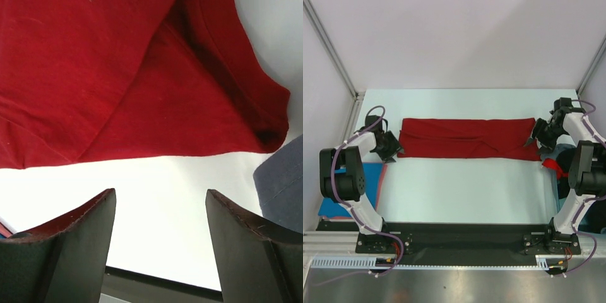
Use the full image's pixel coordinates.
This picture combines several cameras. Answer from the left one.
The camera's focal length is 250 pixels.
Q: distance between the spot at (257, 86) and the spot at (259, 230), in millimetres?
117 millimetres
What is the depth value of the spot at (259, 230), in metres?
0.077 metres
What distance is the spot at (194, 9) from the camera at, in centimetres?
14.3 centimetres
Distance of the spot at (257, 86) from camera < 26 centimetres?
Yep
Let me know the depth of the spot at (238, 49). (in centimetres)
15.3 centimetres
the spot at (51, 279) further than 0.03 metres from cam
Yep
